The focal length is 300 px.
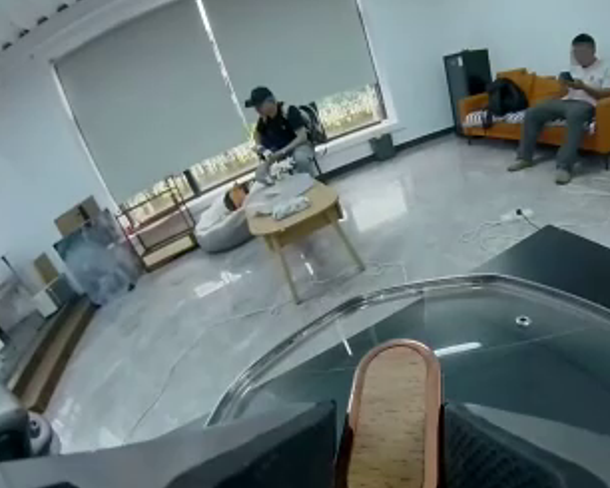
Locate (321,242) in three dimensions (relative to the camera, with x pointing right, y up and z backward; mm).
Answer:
(118, 15, -2191)

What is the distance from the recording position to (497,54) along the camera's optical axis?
2.53 metres

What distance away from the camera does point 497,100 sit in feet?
7.27

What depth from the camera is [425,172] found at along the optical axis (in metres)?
2.62

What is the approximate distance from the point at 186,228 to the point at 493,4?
4.01 meters

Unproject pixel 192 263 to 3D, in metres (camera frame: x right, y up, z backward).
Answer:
(-1.070, -0.179, -2.917)

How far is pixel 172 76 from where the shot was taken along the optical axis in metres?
3.12

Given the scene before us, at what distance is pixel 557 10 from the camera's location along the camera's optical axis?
165.9 centimetres

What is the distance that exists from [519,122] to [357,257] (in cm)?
192.7

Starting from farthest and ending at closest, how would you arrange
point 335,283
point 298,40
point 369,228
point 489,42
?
point 298,40 > point 489,42 > point 369,228 > point 335,283

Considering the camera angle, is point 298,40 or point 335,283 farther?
point 298,40

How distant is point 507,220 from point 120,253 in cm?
359.1

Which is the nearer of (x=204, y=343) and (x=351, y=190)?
(x=204, y=343)

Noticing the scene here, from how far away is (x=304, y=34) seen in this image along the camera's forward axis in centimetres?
313.0

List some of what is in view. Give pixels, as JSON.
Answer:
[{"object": "glass pot lid", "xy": [601, 335]}]

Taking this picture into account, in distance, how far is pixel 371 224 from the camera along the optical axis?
83.66 inches

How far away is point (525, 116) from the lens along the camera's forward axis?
1.83 metres

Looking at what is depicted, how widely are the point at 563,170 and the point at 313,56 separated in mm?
2880
